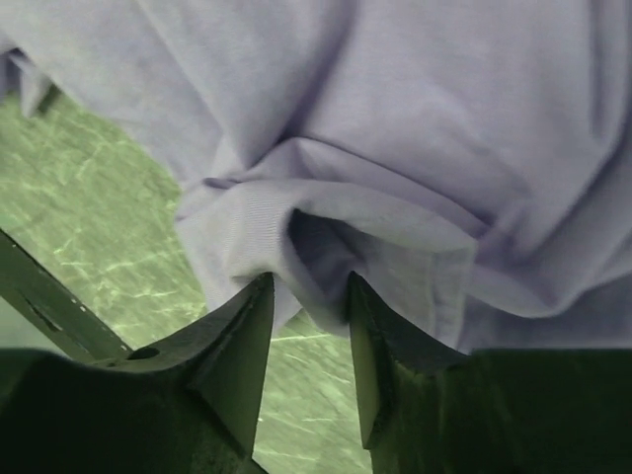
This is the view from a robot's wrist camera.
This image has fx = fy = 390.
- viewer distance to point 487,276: 13 cm
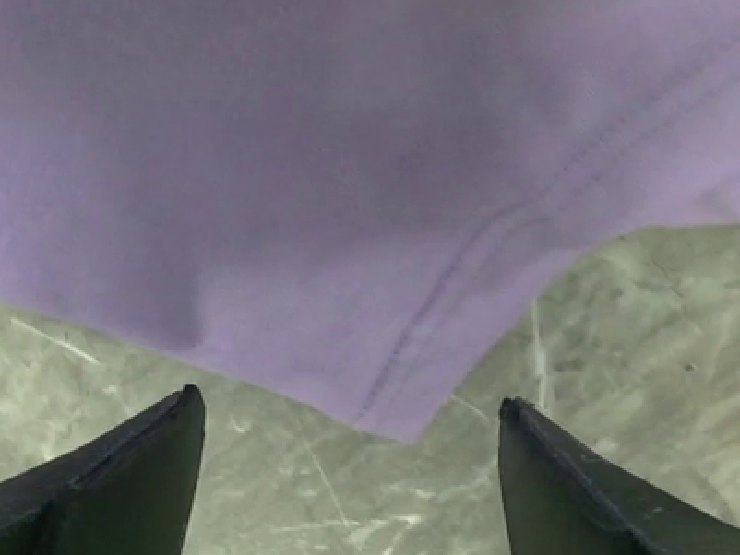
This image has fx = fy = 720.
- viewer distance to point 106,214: 14 cm
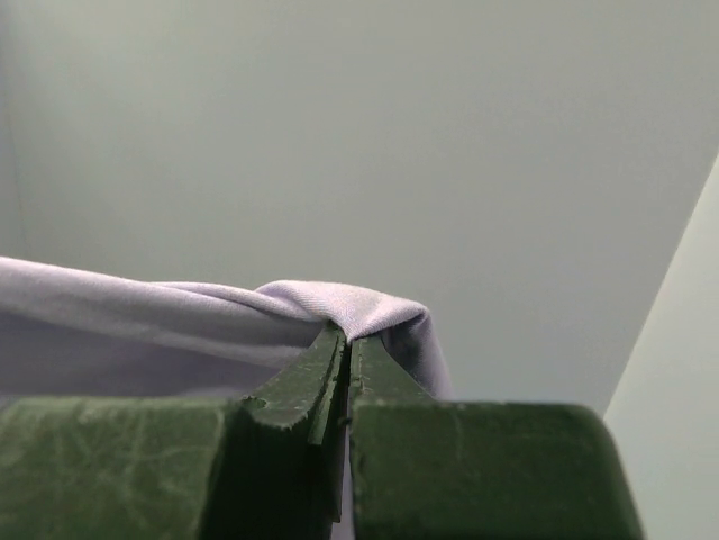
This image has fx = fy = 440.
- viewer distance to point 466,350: 77 cm
